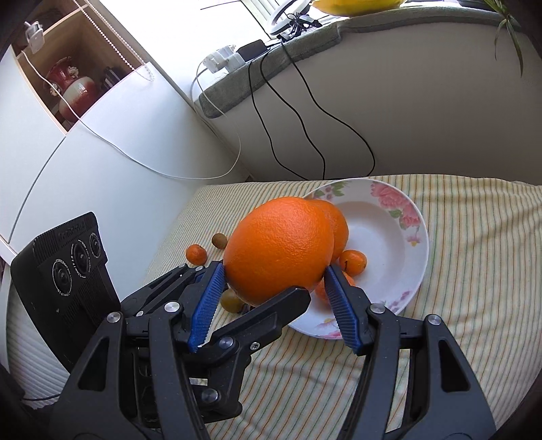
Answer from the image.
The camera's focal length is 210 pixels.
Question: Taking pixel 430,268 as the closer one, how much farther is pixel 270,124? [centimeters]
Answer: Pixel 270,124 sits 29.4 centimeters further back.

Question: Camera-to-pixel 326,177 range? [centimeters]
Answer: The depth is 52.1 centimeters.

Question: Estimate the distance that separates pixel 326,177 and pixel 108,311. [centimeters]
Answer: I'd say 51.8 centimeters.

